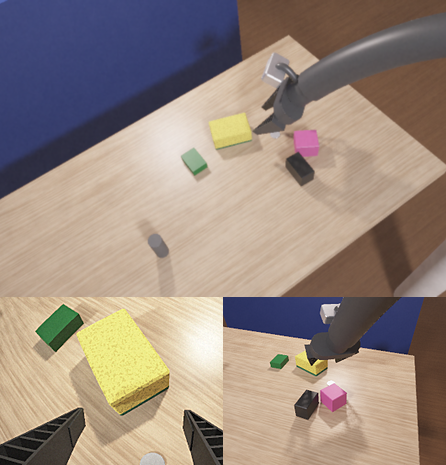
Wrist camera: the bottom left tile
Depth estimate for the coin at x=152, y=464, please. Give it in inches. 6.4 in.
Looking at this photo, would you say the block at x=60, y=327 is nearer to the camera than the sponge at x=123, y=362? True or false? False.
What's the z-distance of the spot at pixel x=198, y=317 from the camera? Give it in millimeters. 209 mm.
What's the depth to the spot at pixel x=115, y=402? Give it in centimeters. 15.4 cm.
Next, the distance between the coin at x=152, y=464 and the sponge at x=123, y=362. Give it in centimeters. 9.5 cm.
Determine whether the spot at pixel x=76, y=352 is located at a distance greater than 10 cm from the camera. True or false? True.
